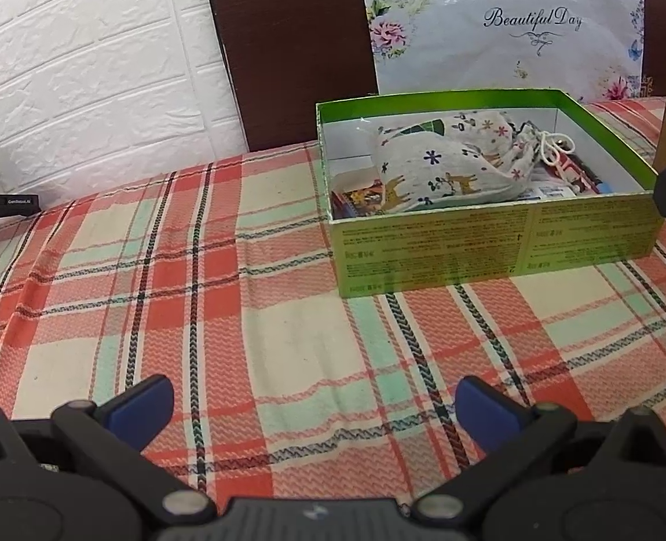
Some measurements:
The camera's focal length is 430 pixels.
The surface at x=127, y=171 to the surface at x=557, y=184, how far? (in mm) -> 485 mm or so.
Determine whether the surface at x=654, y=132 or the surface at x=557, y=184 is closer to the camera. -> The surface at x=557, y=184, it seems.
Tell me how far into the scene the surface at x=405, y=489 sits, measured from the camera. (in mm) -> The depth is 194 mm.
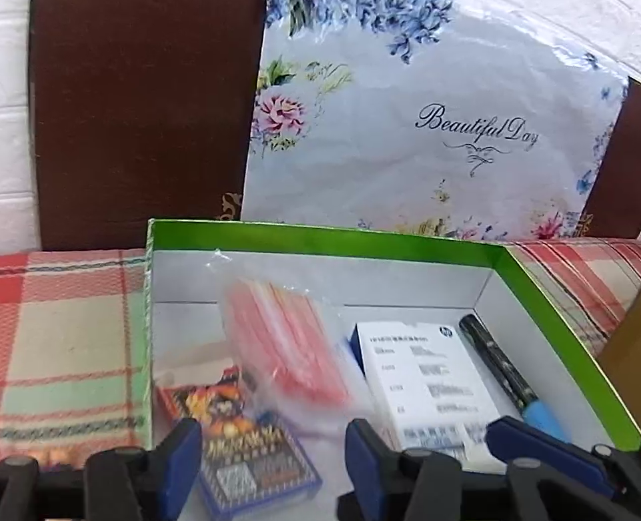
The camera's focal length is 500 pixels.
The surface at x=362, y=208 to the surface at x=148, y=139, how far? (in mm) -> 201 mm or so.
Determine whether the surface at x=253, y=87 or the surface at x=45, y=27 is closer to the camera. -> The surface at x=45, y=27, it seems.
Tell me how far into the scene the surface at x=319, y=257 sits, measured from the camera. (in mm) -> The depth is 333 mm.
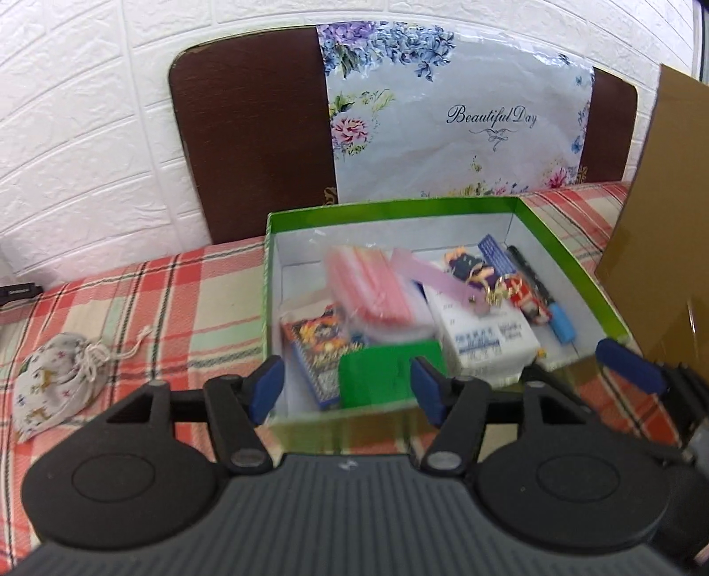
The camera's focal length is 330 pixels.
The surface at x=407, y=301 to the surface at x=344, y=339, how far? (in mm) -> 58 mm or so.
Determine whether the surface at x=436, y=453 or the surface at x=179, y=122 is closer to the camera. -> The surface at x=436, y=453, it seems.
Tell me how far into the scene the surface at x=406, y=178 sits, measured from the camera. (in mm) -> The depth is 402 mm.
